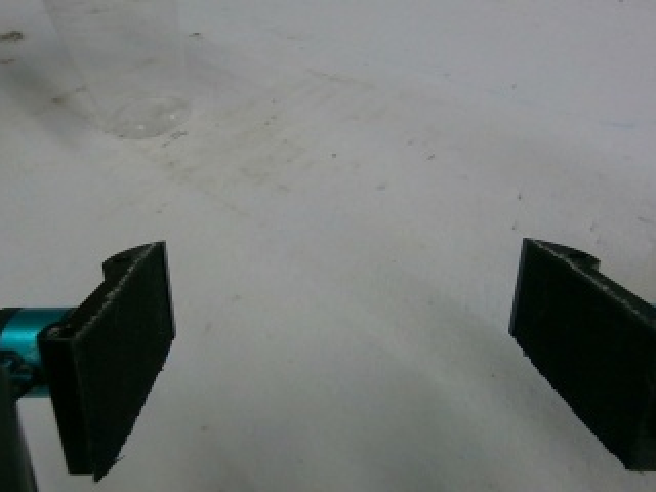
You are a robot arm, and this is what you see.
> how far away is the surface at (179, 99) from the camera in this shot
Reply in plain English.
22.8 cm or so.
> From this vantage point, how far off is the surface at (363, 281)? Reply in plain English.
15.7 cm from the camera.
> How far apart, point to point, are the surface at (179, 99) and the surface at (363, 281)? Reply in plain English.
roughly 14.6 cm
> What depth does the camera see the surface at (624, 281) at? Reply in plain English.
Maybe 15.5 cm.
> Find the distance between the surface at (550, 201) and the camera. Reply in plain English.
It's roughly 18.5 cm from the lens.
